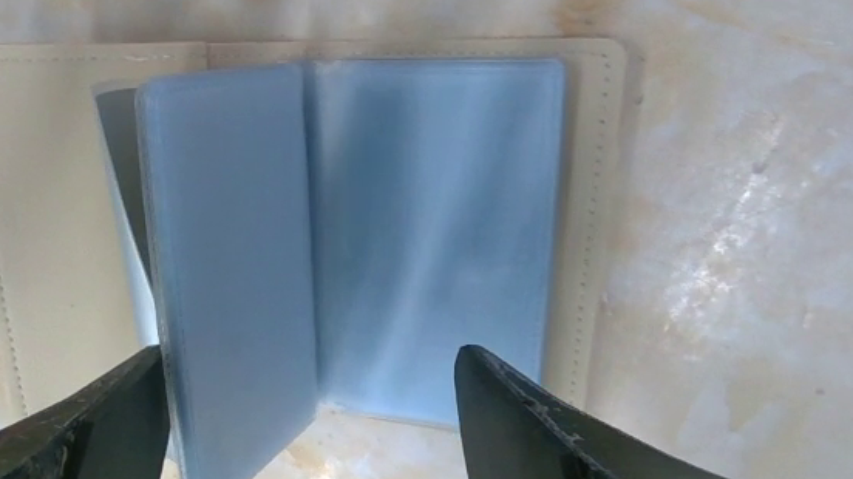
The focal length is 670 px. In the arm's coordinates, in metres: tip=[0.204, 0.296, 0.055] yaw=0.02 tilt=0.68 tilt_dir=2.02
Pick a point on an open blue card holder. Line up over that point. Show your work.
Open blue card holder: at (356, 246)
Where the gripper would land: (353, 314)
Offset right in the picture ≈ 0.000 m
Offset up in the picture ≈ 0.018 m
Picture right, in the arm's axes = (cos(yaw), sin(yaw)) = (cos(0.02), sin(0.02)) = (1.000, 0.020)
Picture up, in the arm's axes = (-sin(yaw), cos(yaw)) = (-0.020, 1.000)
Move = offset right * picture right + offset up * picture up = 0.000 * (1.000, 0.020) + 0.018 * (-0.020, 1.000) = (0.000, 0.018) m
Target = tip + move = (0.204, 0.296) + (0.000, 0.018) = (0.204, 0.314) m
Length of the move = sqrt(0.000^2 + 0.018^2) = 0.018 m
Lined up before moving (within 0.02 m)? 0.018 < 0.02, so yes
